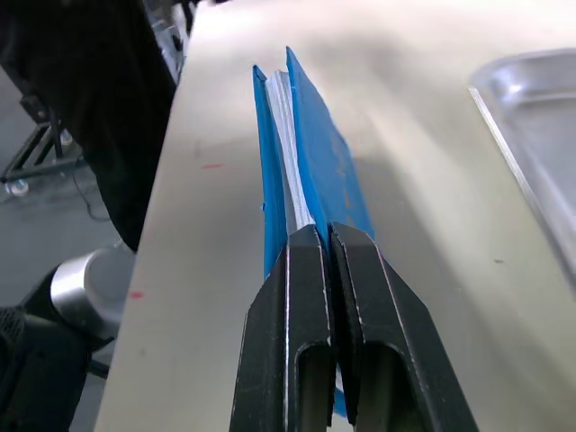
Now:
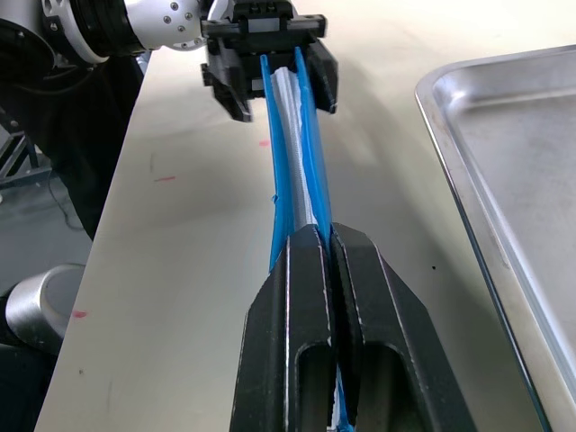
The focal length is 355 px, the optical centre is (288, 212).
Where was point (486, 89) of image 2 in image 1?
[542, 83]
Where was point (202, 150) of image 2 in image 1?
[250, 138]
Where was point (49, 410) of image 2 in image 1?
[119, 382]
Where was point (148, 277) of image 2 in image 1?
[207, 259]
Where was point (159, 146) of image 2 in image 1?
[207, 133]
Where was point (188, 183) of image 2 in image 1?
[239, 169]
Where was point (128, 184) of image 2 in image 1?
[178, 169]
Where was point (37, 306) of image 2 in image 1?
[81, 287]
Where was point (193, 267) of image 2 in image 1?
[251, 251]
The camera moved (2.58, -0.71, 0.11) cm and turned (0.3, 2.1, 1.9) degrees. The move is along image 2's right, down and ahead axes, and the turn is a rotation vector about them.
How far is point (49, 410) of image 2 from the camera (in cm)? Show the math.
Match in image 1: (119, 382)
Lens distortion: small
Corrected for the turn = (119, 382) rotated by (-0.3, -2.1, -1.9) degrees = (108, 393)
Shift in x = 108 - 49 = 59 px
Pixels from centre = 108 - 288 = -180 px
Depth = (focal length × move right - pixels from centre × move ahead) / shift = (355 × 2.58 - (-180) × 0.11) / 59 = (915.9 - (-19.8)) / 59 = 935.7 / 59 = 15.9 cm
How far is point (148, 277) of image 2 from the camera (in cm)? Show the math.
Match in image 1: (207, 259)
Lens distortion: small
Corrected for the turn = (207, 259) rotated by (-0.3, -2.1, -1.9) degrees = (195, 264)
Shift in x = 195 - 148 = 47 px
Pixels from centre = 195 - 288 = -93 px
Depth = (focal length × move right - pixels from centre × move ahead) / shift = (355 × 2.58 - (-93) × 0.11) / 47 = (915.9 - (-10.23)) / 47 = 926.13 / 47 = 19.7 cm
